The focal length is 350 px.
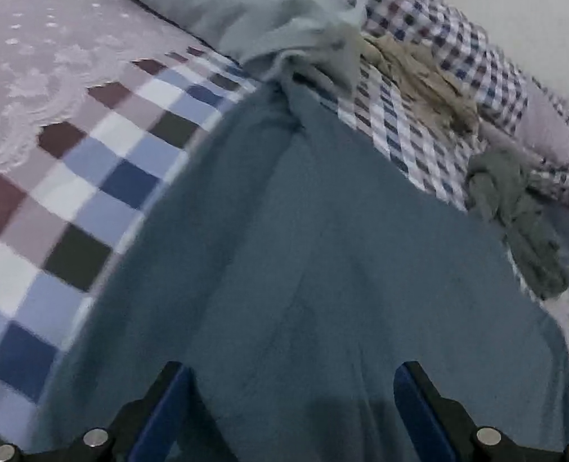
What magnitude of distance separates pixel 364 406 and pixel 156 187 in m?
0.148

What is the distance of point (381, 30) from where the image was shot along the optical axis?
0.707 m

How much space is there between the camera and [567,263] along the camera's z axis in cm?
47.5

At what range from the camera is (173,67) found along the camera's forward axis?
22.8 centimetres

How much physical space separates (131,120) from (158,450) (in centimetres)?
16.9

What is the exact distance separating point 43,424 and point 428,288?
0.237m

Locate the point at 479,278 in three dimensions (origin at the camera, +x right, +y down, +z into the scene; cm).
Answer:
(17.8, 3.9, 27.8)

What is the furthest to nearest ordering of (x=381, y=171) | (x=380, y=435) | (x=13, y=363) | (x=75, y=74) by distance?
(x=381, y=171) > (x=75, y=74) > (x=380, y=435) > (x=13, y=363)

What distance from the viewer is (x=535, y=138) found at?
2.624ft

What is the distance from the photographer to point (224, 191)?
179 mm

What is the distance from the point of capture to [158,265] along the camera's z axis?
0.141 m

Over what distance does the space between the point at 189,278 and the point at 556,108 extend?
1.273m

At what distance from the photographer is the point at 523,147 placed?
82.1 cm

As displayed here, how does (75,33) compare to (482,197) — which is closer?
(75,33)

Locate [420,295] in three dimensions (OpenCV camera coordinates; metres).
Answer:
(0.092, 0.042, 0.220)

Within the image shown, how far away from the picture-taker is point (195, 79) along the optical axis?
23.5 cm

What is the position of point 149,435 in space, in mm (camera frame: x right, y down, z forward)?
(-34, 49, 70)

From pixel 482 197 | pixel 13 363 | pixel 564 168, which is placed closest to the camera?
pixel 13 363

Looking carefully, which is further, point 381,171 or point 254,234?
point 381,171

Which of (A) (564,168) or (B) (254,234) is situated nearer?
(B) (254,234)

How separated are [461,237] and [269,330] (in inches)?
9.37

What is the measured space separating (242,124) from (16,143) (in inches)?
5.45

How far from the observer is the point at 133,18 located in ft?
0.935
